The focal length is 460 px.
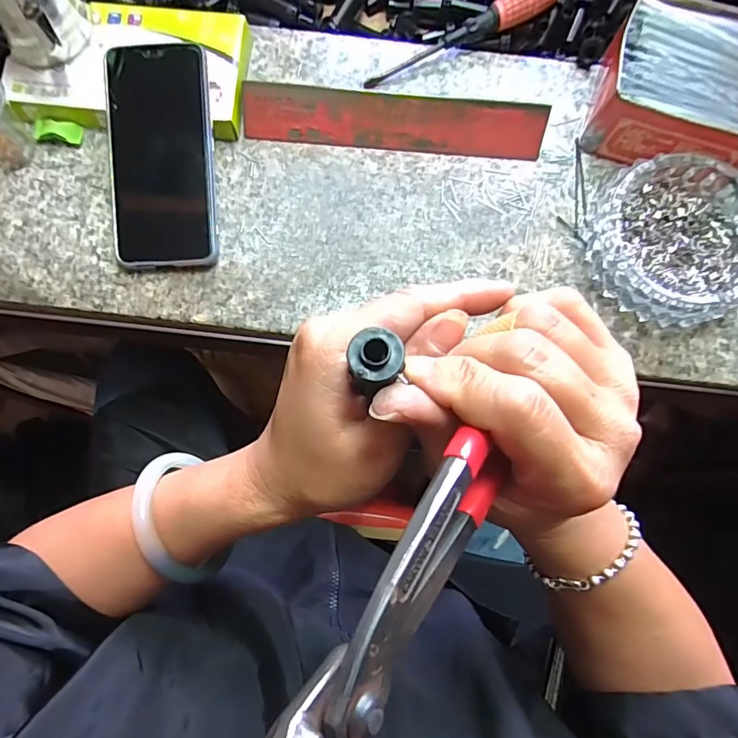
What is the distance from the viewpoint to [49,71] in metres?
0.370

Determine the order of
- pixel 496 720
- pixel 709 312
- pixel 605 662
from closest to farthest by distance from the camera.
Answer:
pixel 496 720 → pixel 605 662 → pixel 709 312

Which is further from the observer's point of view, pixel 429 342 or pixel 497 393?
pixel 429 342

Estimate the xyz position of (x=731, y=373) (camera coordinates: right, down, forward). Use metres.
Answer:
(0.269, 0.008, 0.362)

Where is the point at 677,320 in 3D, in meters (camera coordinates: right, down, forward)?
(0.225, -0.031, 0.360)

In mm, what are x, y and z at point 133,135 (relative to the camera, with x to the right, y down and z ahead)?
(-176, -169, 356)

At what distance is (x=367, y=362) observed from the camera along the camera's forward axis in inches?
5.80

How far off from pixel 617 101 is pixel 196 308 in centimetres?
33.7

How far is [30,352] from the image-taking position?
71.4 centimetres

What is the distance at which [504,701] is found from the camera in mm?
227

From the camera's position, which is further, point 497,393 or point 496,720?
point 496,720

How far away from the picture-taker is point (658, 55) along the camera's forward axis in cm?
37.7

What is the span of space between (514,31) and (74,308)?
414mm

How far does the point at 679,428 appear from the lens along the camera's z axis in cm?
95.1

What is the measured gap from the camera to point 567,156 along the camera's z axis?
402 mm

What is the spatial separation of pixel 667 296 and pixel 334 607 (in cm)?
33.9

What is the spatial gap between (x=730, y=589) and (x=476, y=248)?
0.903 metres

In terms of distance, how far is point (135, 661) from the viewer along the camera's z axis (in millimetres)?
205

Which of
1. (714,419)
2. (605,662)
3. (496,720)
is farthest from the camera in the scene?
(714,419)

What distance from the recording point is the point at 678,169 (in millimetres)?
381

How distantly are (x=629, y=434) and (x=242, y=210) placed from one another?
31.9 cm

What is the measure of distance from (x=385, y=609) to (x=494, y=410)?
2.56 inches

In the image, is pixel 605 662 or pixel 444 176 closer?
pixel 605 662
